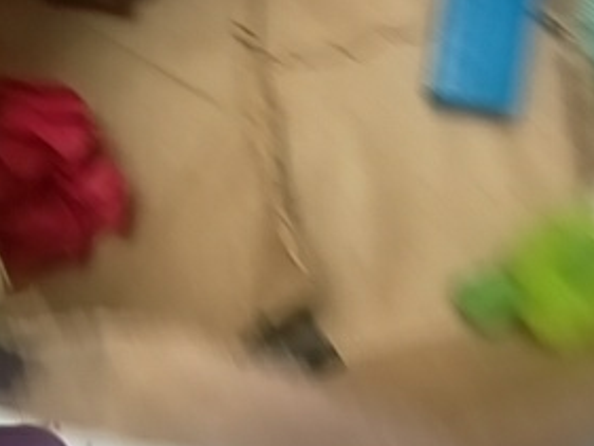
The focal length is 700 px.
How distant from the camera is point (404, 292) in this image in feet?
0.78

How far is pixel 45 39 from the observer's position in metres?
0.26

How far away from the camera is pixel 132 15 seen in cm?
25.4

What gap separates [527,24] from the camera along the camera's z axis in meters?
0.23

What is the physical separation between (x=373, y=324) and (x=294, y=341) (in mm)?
27

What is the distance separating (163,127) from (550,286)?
14.4 centimetres

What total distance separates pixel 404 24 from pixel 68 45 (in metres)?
0.12

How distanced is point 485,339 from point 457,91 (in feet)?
0.27

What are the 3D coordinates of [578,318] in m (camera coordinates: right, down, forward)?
(0.090, 0.031, 0.220)

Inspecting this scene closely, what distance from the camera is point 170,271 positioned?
9.61 inches

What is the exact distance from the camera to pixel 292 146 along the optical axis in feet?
0.81

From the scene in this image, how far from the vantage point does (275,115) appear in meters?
0.25

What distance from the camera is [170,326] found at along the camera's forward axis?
0.793 feet

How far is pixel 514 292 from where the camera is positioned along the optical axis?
0.751ft

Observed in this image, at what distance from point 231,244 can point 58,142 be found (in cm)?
6.6

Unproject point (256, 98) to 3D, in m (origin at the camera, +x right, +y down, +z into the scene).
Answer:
(-0.014, -0.044, 0.249)

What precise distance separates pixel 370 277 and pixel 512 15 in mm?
101

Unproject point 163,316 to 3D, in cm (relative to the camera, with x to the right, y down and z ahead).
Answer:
(-4.6, 3.2, 24.2)
